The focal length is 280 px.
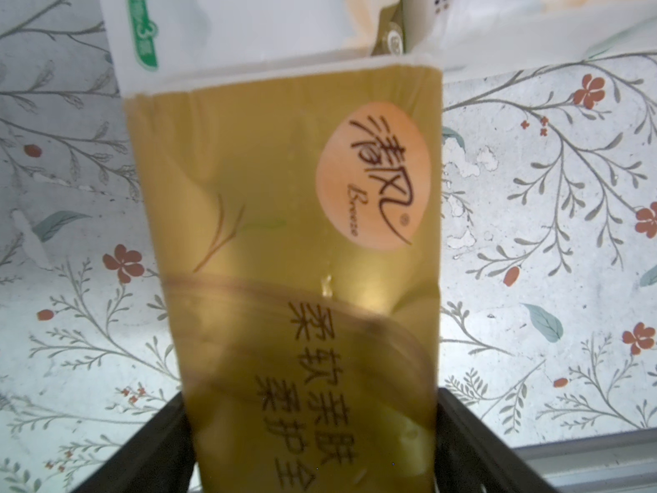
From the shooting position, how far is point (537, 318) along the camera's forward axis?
158 millimetres

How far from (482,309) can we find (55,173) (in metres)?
0.226

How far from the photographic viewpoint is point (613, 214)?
0.490 feet

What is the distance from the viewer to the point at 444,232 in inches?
5.77

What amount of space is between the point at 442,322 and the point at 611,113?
5.01 inches

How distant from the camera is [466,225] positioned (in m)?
0.147

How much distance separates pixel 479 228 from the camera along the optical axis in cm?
14.7

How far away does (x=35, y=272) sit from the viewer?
138mm

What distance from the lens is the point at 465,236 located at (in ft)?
0.484

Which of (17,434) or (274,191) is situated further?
(17,434)

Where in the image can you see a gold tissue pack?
[287,256]

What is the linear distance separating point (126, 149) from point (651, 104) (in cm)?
25.6

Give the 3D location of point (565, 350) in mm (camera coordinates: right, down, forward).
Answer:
(133, 55, 162)

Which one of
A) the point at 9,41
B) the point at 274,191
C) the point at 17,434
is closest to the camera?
the point at 274,191

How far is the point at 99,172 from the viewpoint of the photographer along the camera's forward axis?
0.434ft

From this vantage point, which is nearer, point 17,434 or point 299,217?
point 299,217

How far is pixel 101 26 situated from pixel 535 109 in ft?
0.678

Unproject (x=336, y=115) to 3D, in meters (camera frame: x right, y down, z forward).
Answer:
(0.001, -0.027, 0.061)
